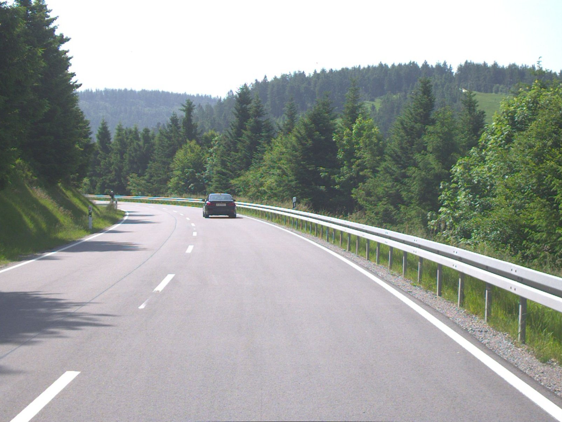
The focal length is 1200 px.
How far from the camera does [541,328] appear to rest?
13055 millimetres

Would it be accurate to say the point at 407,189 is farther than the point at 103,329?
Yes

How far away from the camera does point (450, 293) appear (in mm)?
18738

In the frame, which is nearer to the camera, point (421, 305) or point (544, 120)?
point (421, 305)

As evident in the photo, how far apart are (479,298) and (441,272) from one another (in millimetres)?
4427

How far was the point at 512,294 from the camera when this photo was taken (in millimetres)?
14750

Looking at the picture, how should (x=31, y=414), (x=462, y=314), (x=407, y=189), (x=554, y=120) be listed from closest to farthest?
1. (x=31, y=414)
2. (x=462, y=314)
3. (x=554, y=120)
4. (x=407, y=189)

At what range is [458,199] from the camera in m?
44.9

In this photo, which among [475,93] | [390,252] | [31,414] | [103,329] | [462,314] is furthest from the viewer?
[475,93]

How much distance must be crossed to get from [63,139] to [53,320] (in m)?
54.6

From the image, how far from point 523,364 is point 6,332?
5.79 metres

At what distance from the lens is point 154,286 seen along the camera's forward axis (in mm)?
19579

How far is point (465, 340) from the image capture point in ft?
41.1

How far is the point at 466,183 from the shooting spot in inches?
1772

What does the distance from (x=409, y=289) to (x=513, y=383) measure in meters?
9.50

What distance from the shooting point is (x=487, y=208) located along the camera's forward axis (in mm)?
46239

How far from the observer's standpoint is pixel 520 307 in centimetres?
1482

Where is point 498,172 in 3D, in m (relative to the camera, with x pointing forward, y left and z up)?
(43.11, -7.81, 1.37)

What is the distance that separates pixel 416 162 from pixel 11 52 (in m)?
31.7

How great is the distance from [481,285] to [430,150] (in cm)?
5023

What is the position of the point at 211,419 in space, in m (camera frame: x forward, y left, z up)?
(8.17, 0.47, -1.40)

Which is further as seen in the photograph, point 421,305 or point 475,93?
point 475,93

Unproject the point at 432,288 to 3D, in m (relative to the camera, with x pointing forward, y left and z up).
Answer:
(20.01, -2.52, -1.28)
